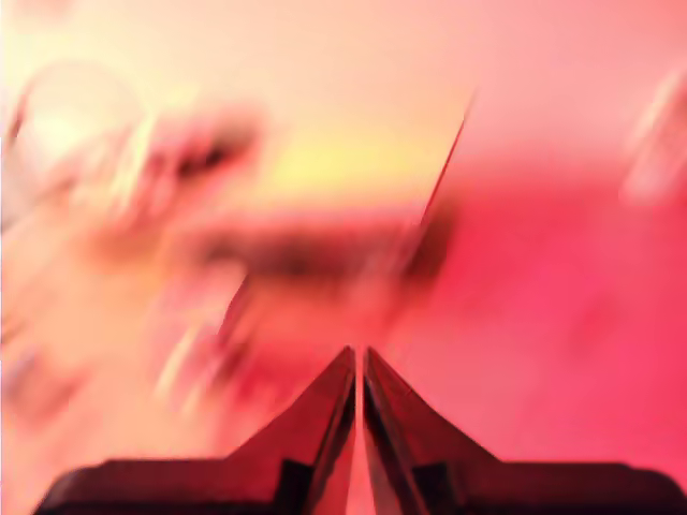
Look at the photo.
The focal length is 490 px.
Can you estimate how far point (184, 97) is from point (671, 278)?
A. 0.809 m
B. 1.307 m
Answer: A.
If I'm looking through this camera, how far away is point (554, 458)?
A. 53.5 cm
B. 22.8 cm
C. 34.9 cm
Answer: C.
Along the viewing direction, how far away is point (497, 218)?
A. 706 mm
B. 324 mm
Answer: A.
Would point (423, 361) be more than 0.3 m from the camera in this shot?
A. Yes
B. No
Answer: A.
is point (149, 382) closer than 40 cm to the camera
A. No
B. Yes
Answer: A.
